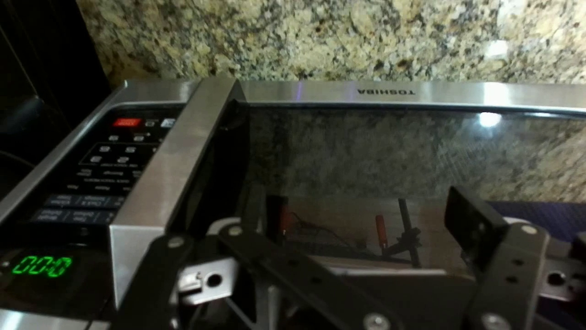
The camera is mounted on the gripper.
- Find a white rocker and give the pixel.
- not found
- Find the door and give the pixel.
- (x=357, y=146)
